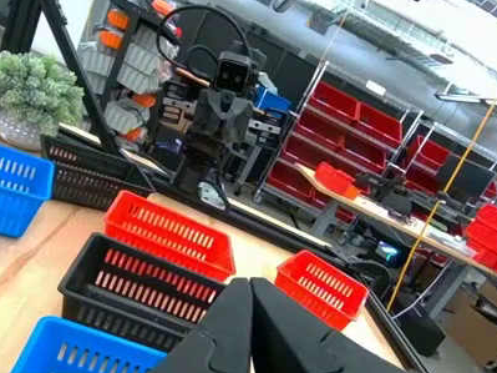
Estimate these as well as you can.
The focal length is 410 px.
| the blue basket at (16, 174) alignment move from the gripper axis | 24 cm left and 5 cm down |
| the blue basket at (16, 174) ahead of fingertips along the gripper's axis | 37 cm |
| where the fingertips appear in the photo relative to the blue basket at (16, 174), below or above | below |
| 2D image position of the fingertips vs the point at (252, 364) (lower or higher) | higher |
